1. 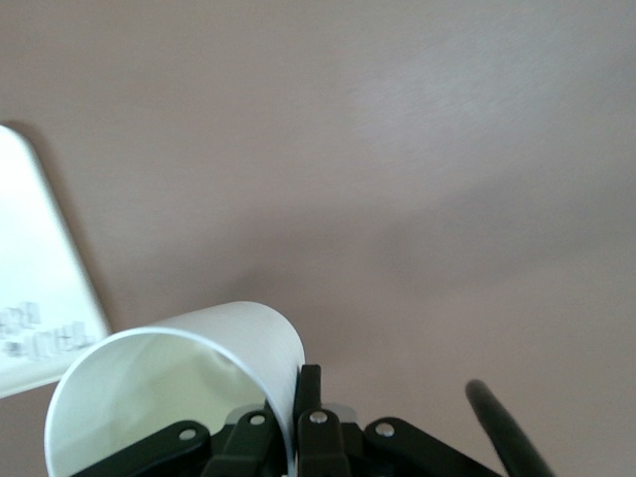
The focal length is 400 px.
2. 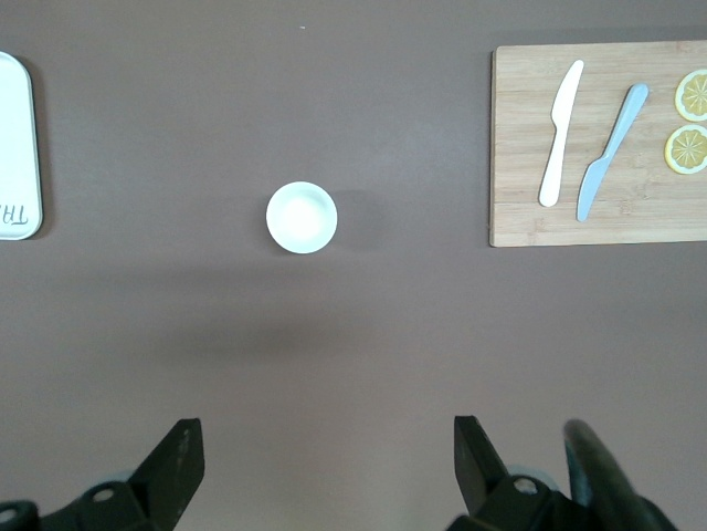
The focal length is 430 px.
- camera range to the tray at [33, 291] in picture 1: 34.7 cm
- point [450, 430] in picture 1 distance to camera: 33.5 cm
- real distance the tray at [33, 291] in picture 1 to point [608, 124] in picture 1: 48.2 cm
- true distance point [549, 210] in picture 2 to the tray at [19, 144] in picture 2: 65.8 cm
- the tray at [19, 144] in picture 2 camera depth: 51.9 cm
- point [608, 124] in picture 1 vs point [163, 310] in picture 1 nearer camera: Point [608, 124] in picture 1
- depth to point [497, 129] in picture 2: 51.4 cm
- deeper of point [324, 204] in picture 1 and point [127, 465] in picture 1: Point [324, 204] in picture 1
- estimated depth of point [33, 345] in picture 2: 55.9 cm
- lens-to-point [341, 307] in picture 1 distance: 32.7 cm
